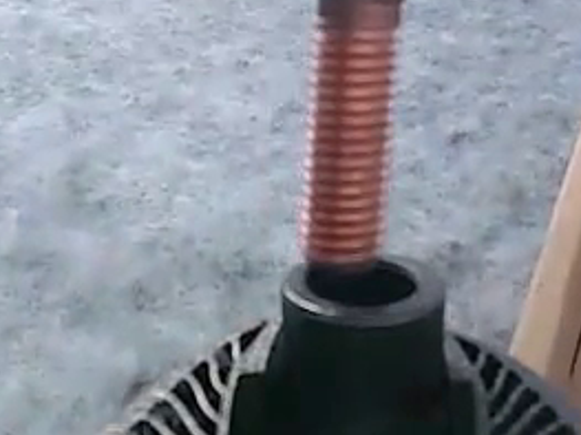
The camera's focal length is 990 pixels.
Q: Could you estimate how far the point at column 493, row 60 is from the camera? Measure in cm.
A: 30 cm or so.
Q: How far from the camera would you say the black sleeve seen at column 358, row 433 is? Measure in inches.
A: It's roughly 4 in from the lens.
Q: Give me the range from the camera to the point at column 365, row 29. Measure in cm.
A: Close to 10 cm.
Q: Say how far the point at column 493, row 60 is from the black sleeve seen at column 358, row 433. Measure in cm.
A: Estimated: 21 cm.
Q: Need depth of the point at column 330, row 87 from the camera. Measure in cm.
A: Around 11 cm.
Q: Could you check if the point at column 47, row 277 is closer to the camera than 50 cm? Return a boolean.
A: True
